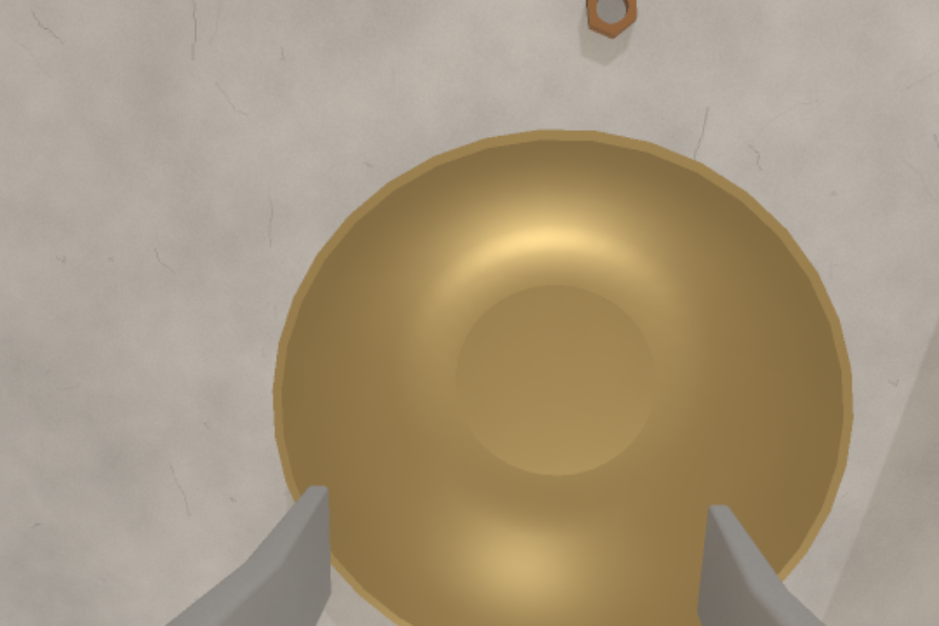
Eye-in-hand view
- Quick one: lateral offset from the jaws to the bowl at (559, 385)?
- 14 mm right
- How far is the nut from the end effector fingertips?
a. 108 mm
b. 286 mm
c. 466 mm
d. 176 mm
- d.
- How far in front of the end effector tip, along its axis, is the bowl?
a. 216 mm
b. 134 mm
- b.
